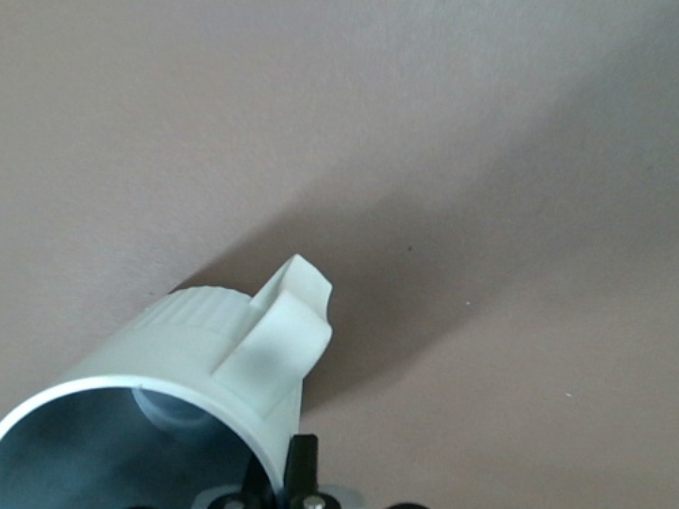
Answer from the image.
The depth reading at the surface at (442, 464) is 23.0 cm.
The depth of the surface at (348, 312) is 21.7 cm.
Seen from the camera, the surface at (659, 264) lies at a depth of 20.6 cm.
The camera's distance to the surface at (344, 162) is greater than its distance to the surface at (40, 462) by 5.2 cm.
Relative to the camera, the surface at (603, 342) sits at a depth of 21.4 cm.
